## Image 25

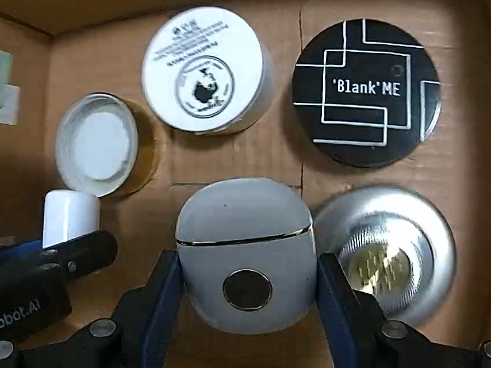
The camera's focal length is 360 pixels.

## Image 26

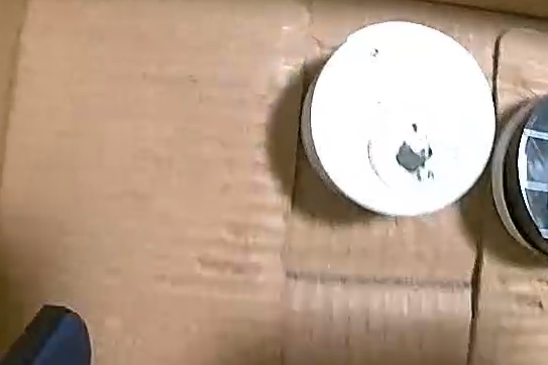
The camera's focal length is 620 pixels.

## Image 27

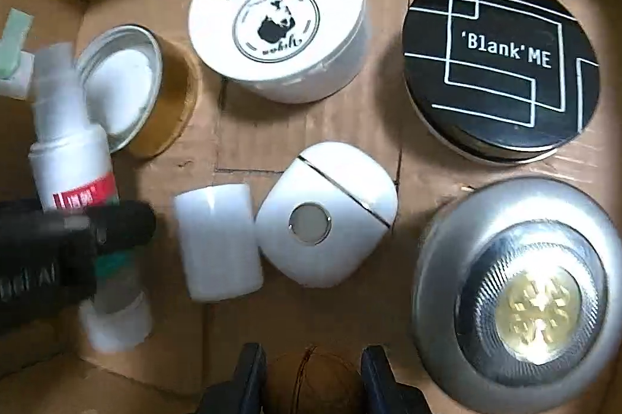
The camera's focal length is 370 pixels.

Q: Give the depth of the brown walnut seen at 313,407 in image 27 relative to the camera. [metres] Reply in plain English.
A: Depth: 0.096m.
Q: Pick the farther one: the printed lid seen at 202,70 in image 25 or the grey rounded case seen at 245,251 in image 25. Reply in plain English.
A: The printed lid is farther.
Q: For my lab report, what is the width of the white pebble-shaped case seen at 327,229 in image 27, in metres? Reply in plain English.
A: Around 0.051m across.
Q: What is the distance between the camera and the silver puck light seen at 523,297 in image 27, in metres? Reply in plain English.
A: Approximately 0.077m.
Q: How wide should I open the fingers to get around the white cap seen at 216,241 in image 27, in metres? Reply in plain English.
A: About 0.029m across.
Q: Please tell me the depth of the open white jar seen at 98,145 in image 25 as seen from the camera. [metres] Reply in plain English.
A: Depth: 0.197m.
